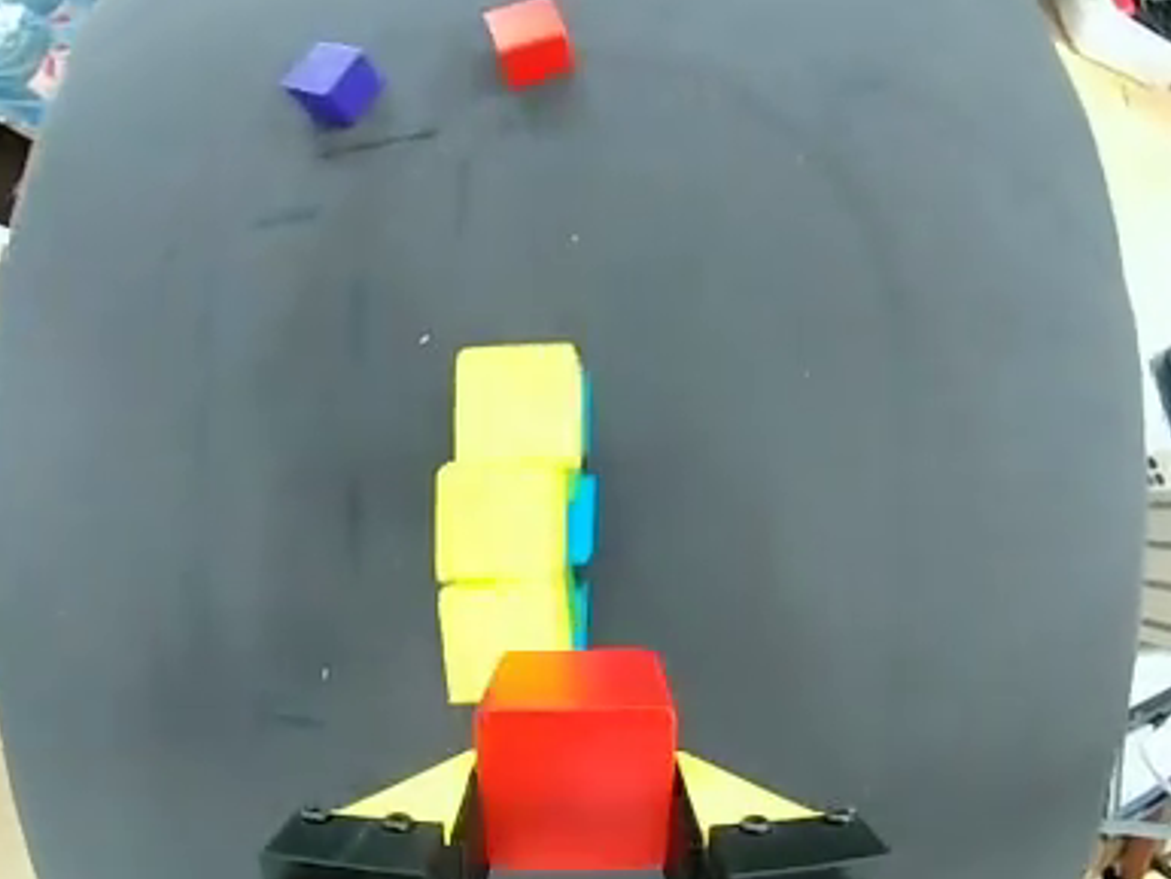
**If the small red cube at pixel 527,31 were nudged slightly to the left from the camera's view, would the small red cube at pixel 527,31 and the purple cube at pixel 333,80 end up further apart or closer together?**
Closer together

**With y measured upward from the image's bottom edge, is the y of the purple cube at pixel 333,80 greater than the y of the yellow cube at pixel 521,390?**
Yes

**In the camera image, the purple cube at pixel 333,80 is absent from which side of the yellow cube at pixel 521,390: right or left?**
Right

